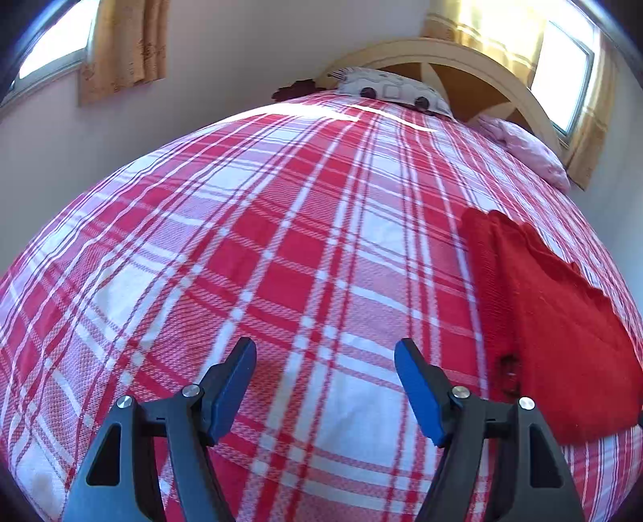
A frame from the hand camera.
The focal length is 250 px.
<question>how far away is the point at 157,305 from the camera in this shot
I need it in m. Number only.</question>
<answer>0.13</answer>
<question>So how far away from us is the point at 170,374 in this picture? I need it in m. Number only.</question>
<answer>0.10</answer>
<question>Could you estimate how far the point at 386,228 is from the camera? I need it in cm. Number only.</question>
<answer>22</answer>
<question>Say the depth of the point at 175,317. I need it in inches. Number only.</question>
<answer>5</answer>
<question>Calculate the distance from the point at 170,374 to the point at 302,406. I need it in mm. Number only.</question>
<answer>70</answer>
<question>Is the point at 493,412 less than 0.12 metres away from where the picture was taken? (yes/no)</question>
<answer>yes</answer>
